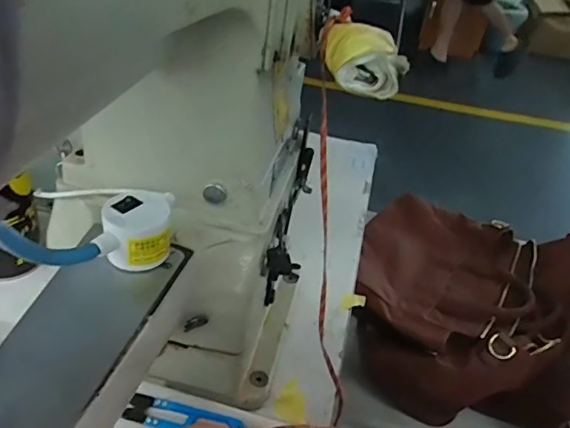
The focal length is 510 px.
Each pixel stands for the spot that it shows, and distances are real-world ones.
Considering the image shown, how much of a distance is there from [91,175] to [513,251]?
65.4cm

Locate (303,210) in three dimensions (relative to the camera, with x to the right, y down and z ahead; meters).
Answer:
(0.022, -0.004, 0.611)

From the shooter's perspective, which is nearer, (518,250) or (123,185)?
(123,185)

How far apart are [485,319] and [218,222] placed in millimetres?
482

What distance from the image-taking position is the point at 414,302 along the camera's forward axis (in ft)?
2.275

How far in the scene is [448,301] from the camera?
2.286ft

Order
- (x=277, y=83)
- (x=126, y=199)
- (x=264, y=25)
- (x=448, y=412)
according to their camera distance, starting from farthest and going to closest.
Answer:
(x=448, y=412) > (x=277, y=83) > (x=126, y=199) > (x=264, y=25)

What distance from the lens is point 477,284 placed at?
0.736 m

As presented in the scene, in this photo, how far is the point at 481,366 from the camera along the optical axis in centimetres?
59.4

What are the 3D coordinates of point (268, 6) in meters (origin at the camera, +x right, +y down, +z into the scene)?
(-0.008, -0.100, 0.247)

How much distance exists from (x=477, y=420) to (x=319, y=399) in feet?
1.127

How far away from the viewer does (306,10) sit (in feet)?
0.950

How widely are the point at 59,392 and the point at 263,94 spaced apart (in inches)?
7.28

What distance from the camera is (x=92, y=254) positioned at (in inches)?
10.44

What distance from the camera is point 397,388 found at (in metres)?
0.648

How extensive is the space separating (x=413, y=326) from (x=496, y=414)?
146 mm

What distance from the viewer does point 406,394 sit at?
0.644 metres

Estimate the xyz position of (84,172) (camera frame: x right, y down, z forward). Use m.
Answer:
(-0.130, -0.027, 0.331)

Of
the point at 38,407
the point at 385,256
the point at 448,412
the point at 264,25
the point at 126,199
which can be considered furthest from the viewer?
the point at 385,256

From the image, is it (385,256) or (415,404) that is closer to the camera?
(415,404)

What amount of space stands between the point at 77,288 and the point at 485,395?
0.507 meters

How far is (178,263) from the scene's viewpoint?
298 millimetres

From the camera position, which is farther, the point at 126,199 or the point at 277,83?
the point at 277,83
